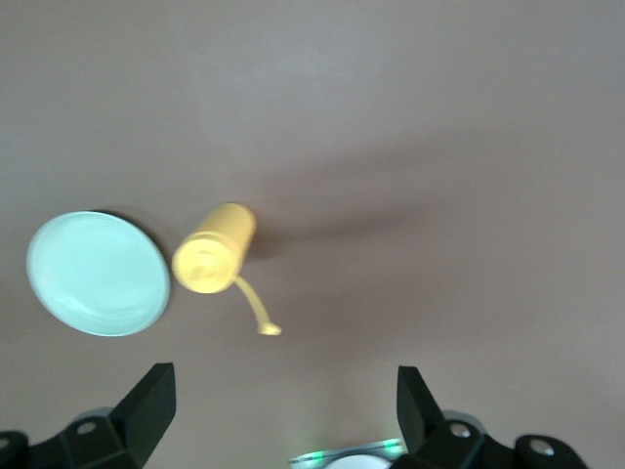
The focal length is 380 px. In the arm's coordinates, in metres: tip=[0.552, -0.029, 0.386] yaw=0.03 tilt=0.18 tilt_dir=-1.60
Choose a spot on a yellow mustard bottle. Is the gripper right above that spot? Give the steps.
Yellow mustard bottle: at (215, 249)
Where the gripper would land: (307, 200)
Gap right in the picture ≈ -0.091 m
Gap up in the picture ≈ -0.019 m
Picture right, in the arm's axes = (cos(yaw), sin(yaw)) = (cos(0.03), sin(0.03)) = (1.000, 0.030)
Picture up, in the arm's axes = (-sin(yaw), cos(yaw)) = (-0.030, 1.000)
Move = gap right × picture right + gap up × picture up = -0.091 × (1.000, 0.030) + (-0.019) × (-0.030, 1.000) = (-0.090, -0.022) m
Target = tip + move = (0.552, -0.029) + (-0.090, -0.022) = (0.462, -0.051) m
Length of the move = √((-0.090)² + (-0.022)²) = 0.093 m
Lined up (within 0.02 m)? 0.093 ≥ 0.02, so no
